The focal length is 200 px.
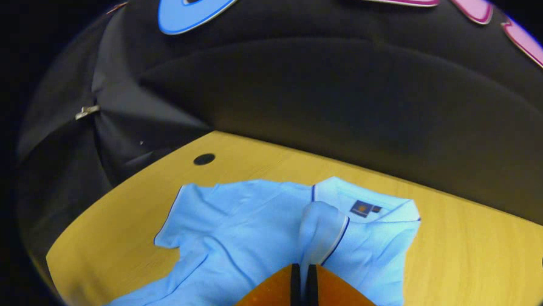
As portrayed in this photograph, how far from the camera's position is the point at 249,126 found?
17.79 inches

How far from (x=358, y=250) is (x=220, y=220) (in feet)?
0.627

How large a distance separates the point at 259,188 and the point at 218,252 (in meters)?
0.140

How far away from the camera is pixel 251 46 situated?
0.907 ft

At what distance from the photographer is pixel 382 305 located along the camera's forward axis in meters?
0.108

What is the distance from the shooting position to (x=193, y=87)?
16.89 inches

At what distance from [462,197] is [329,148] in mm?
302

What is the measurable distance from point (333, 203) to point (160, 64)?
553mm

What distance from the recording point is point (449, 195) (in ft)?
0.790

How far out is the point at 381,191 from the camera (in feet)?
0.906

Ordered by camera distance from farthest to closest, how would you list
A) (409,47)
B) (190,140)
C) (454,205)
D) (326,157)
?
(190,140), (326,157), (454,205), (409,47)

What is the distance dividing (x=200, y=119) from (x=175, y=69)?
19.4 cm

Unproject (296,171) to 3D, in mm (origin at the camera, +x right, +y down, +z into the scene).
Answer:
(45, 38, 346)

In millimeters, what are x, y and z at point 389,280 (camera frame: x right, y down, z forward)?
(120, 150, 134)

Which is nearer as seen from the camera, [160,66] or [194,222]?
[194,222]

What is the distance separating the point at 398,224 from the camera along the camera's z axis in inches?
7.88

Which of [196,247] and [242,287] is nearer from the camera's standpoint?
[242,287]

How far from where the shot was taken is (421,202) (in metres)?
0.233

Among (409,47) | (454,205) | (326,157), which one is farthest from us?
(326,157)

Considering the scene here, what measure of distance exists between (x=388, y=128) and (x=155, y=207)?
421mm

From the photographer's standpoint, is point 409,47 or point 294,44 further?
point 294,44

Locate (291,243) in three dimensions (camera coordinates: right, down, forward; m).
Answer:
(0.022, 0.123, 0.209)

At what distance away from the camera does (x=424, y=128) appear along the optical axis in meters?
0.213
